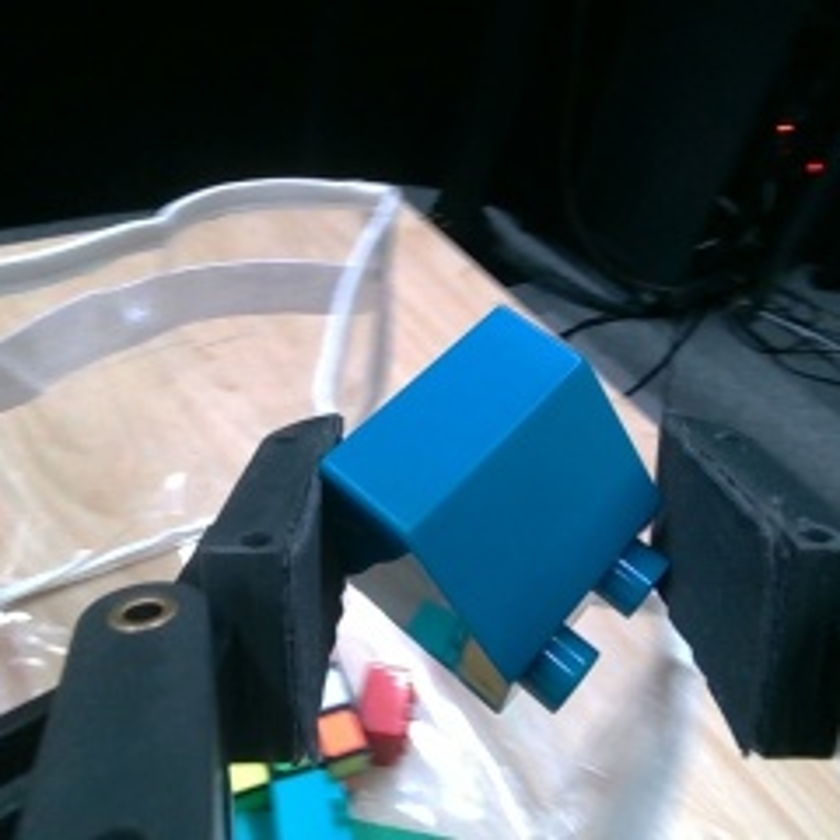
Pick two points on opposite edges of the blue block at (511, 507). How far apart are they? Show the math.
Actual size ≈ 2.6 cm
Edge pixels: (434, 585), (610, 409)
Size in pixels = √((610 - 434)² + (585 - 409)²) = 249 px
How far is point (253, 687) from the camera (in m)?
0.068
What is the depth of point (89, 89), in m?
1.362
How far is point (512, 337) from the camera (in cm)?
7.9
